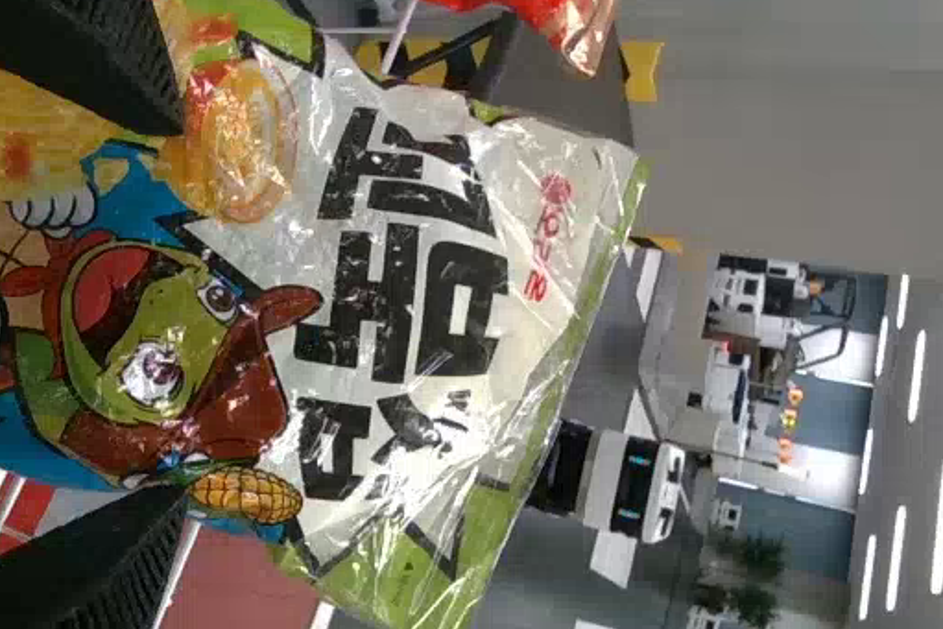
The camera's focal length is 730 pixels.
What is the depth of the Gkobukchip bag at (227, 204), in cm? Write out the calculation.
Physical size ≈ 13.4 cm
Edges: (112, 485), (302, 24)
Size in the image = √((302 - 112)² + (485 - 24)²) = 499 px
Distance from the camera = focal length · physical size / size in the image = 730 · 13.4 / 499 = 19.6 cm
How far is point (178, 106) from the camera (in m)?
0.155
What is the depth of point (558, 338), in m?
0.217
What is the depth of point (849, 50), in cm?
144.6
